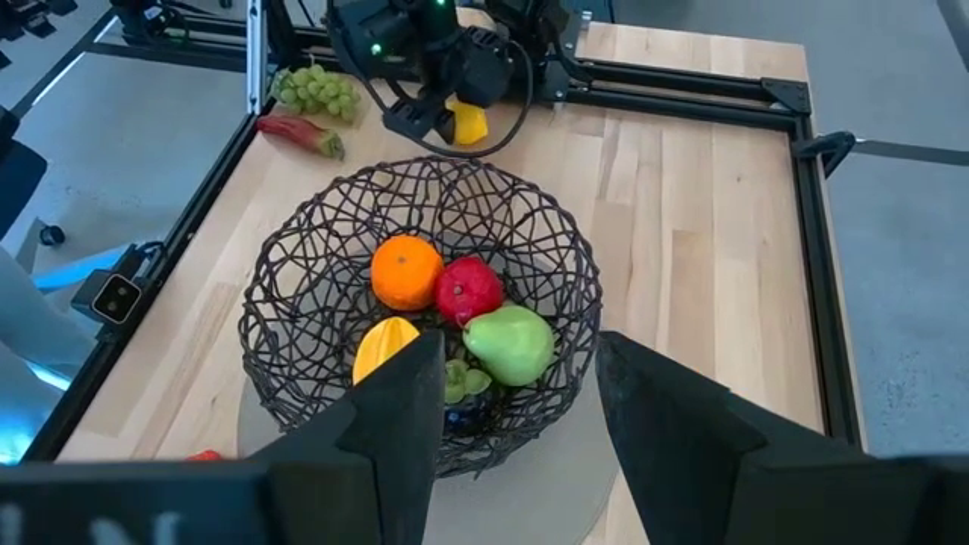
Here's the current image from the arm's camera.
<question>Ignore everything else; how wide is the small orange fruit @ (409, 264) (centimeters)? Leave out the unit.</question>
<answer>7.0</answer>
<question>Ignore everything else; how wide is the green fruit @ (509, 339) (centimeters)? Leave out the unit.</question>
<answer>7.4</answer>
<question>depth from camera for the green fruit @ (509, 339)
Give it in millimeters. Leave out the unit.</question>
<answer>429</answer>
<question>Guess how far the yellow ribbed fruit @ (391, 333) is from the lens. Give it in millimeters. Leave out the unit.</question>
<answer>454</answer>
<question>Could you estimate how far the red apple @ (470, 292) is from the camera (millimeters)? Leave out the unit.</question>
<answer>474</answer>
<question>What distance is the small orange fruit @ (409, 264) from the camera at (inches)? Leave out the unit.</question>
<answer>19.4</answer>
